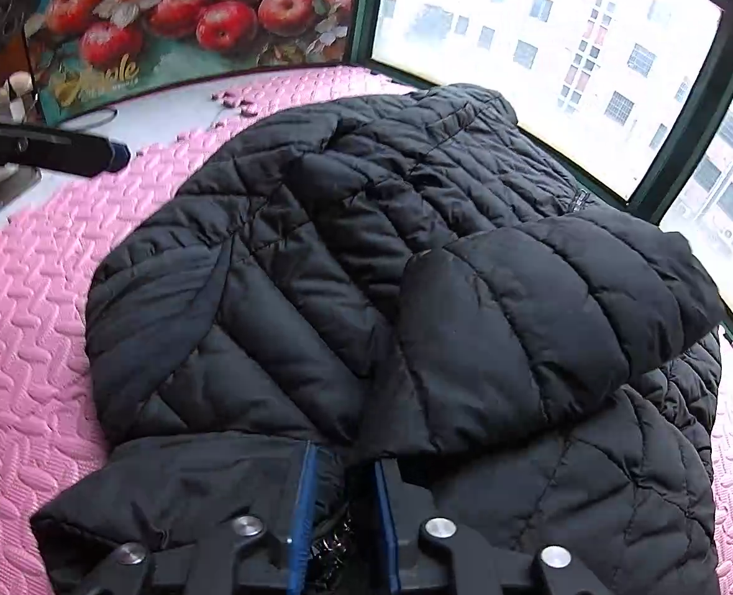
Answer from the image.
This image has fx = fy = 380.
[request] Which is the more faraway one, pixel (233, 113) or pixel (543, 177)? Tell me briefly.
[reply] Comparing pixel (233, 113) with pixel (543, 177), the object at greater depth is pixel (233, 113).
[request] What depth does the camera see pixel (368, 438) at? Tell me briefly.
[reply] The camera is separated from pixel (368, 438) by 4.3 in.
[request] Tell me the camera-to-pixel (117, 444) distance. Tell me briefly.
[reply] The distance from the camera to pixel (117, 444) is 5.1 in.
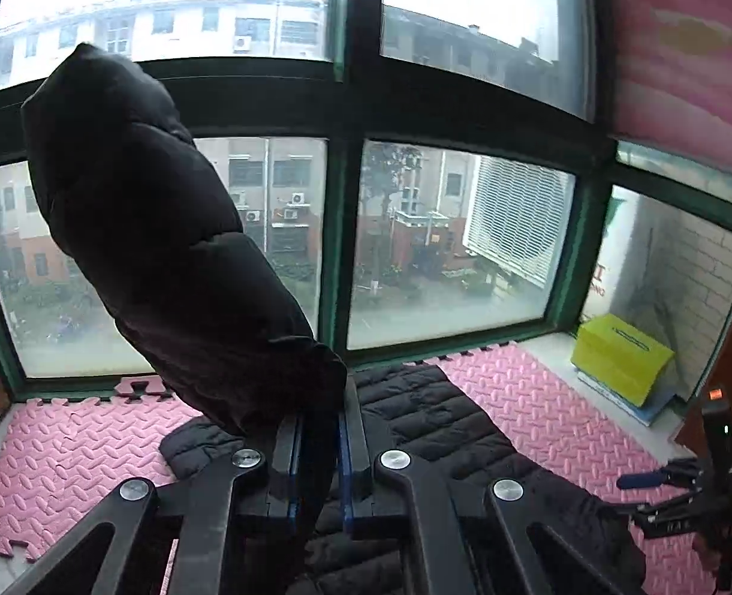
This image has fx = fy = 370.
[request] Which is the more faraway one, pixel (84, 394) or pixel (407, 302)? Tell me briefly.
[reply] Comparing pixel (84, 394) with pixel (407, 302), the object at greater depth is pixel (407, 302).
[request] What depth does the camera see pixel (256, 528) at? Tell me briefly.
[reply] The camera is separated from pixel (256, 528) by 2.5 in.
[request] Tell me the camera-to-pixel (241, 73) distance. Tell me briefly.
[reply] The distance from the camera to pixel (241, 73) is 15.9 in.
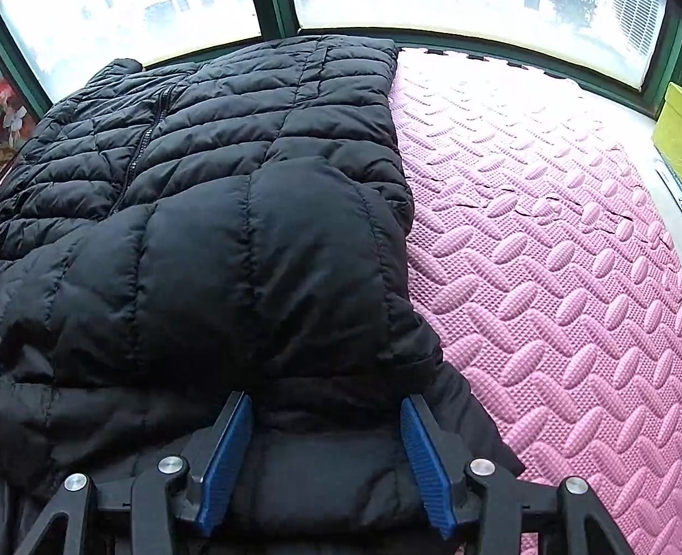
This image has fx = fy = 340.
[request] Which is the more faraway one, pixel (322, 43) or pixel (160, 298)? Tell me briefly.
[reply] Comparing pixel (322, 43) with pixel (160, 298), the object at greater depth is pixel (322, 43).
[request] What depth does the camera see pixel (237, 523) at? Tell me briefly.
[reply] The camera is separated from pixel (237, 523) by 3.1 in.
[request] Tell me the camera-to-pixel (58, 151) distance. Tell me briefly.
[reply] The distance from the camera to pixel (58, 151) is 8.1 in.
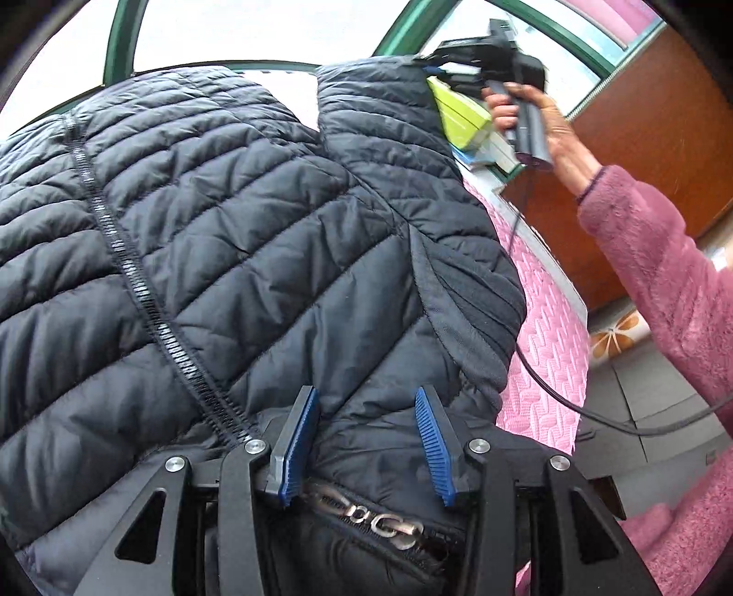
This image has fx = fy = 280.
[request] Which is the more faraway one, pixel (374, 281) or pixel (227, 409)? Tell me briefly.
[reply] Comparing pixel (374, 281) with pixel (227, 409), the object at greater depth is pixel (374, 281).
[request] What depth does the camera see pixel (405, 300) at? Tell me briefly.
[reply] The camera is separated from pixel (405, 300) by 6.7 in.
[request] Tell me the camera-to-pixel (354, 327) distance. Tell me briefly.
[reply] The distance from the camera to pixel (354, 327) is 6.0 in.
